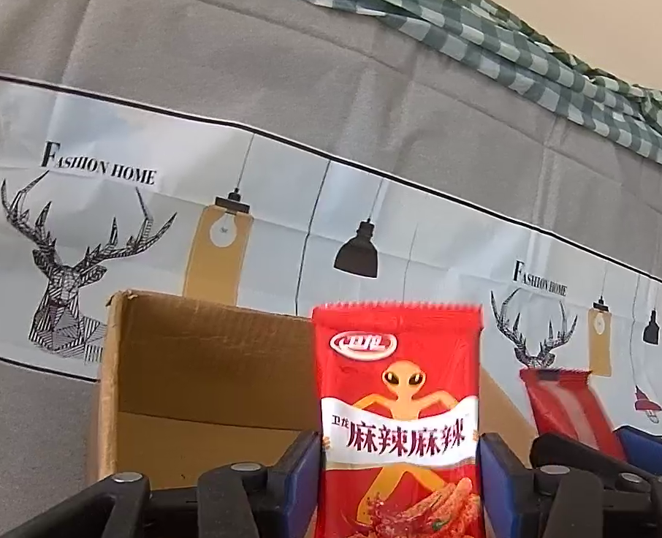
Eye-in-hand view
How much distance separates the camera from the surface at x=52, y=332? 45.3 cm
So how far away from us is the surface at x=75, y=110 in this picture? 49.7 cm
Say which is more distant from the camera: the surface at x=75, y=535 or the surface at x=71, y=347. the surface at x=71, y=347
So which is further, the surface at x=7, y=61 or the surface at x=592, y=496? the surface at x=7, y=61
Tell me if the surface at x=416, y=192 is nearer to the camera than 150 cm. (yes/no) yes
